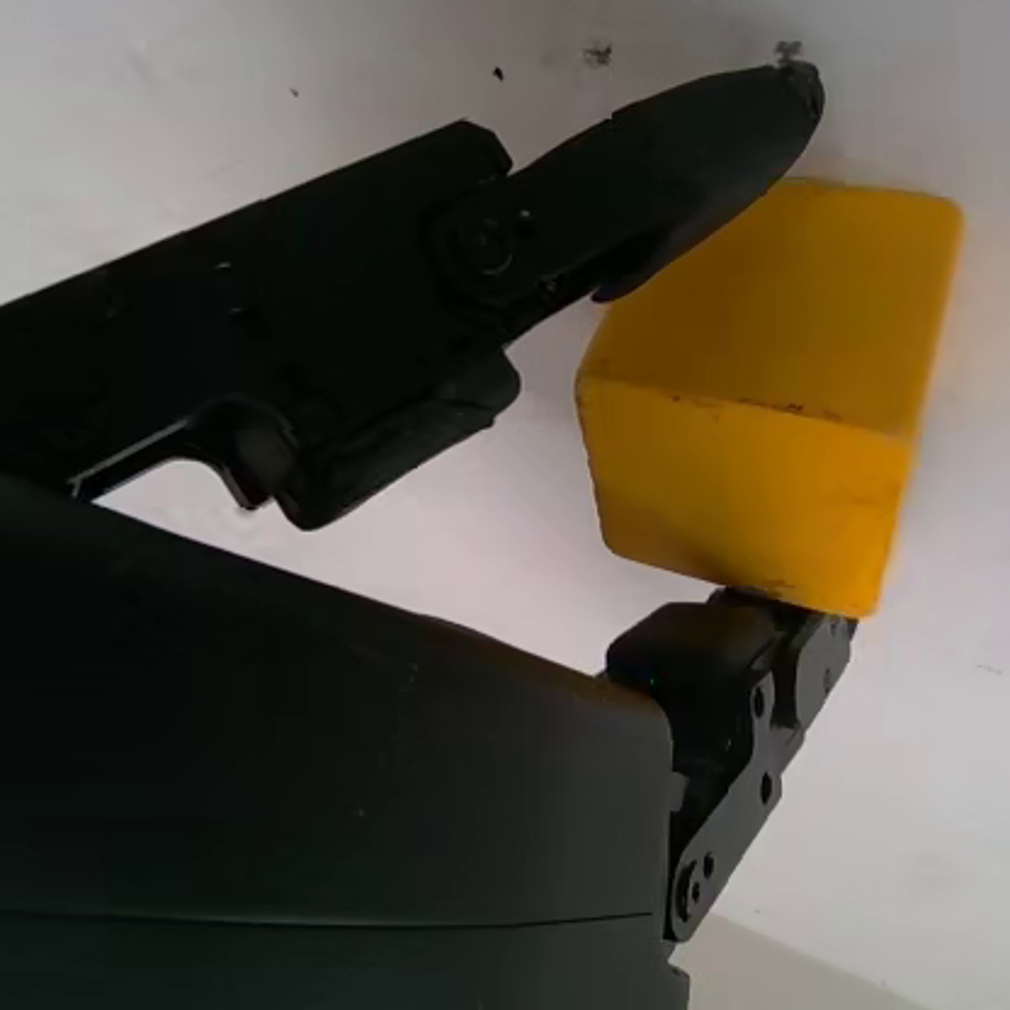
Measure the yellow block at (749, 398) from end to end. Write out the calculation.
Real size ≈ 6.2 cm
Opposite edges: (711, 581), (796, 182)
Apparent size = sqrt((796 - 711)^2 + (581 - 182)^2) = 408 px
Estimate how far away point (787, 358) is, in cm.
12.8
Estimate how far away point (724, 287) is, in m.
0.13
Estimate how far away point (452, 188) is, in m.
0.09
